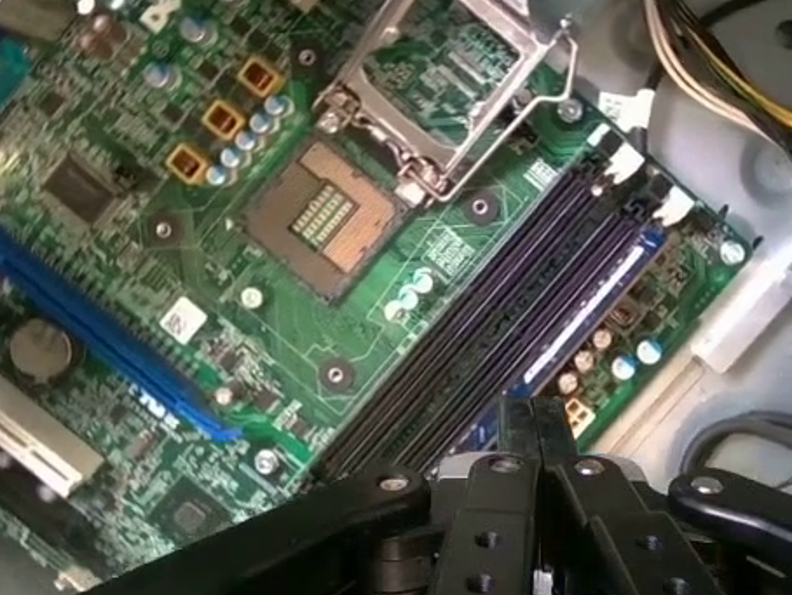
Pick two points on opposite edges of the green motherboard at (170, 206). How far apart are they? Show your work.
True size ≈ 15.3 cm
Edges: (23, 82), (377, 382)
Size in pixels = sqrt((377 - 23)^2 + (382 - 82)^2) = 464 px
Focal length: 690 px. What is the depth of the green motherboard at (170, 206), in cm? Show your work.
Depth = focal length * true size / size in pixels = 690 * 15.3 / 464 = 22.8 cm
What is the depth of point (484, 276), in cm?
22.4
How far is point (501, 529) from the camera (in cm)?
9.4
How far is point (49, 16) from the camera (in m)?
0.211
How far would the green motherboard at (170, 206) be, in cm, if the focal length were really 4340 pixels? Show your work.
Depth = focal length * true size / size in pixels = 4340 * 15.3 / 464 = 143.1 cm
